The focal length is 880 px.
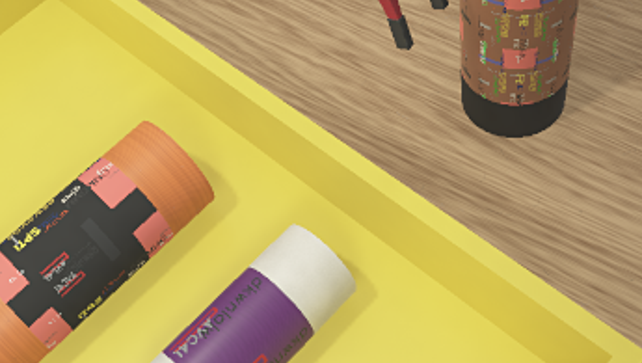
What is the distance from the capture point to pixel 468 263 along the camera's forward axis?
534mm

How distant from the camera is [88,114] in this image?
0.717 meters

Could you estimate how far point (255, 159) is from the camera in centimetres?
66.9

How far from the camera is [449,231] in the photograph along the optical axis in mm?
533

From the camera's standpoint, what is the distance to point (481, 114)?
0.644 m

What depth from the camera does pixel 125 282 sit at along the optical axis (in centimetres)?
62.8

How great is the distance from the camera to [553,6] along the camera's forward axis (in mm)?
540
